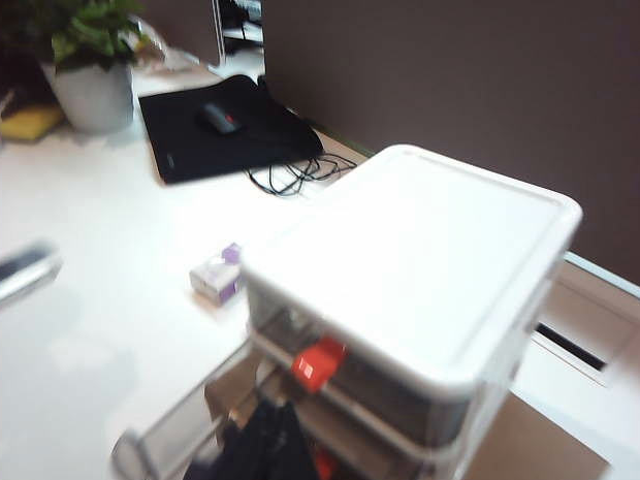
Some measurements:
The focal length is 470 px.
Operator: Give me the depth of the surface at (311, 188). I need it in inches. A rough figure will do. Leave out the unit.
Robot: 29
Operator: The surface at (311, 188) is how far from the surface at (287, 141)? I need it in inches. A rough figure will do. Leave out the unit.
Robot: 5
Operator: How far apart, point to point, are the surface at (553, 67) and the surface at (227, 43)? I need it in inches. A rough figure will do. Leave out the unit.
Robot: 38
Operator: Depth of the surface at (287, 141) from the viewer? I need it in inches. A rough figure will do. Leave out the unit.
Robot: 32
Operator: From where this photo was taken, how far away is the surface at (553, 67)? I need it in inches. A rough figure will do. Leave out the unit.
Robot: 20
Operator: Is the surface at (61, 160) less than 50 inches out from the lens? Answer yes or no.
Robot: Yes
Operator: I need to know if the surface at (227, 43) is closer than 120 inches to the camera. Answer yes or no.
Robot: Yes
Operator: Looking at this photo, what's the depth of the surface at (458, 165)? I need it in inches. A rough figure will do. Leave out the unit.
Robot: 12
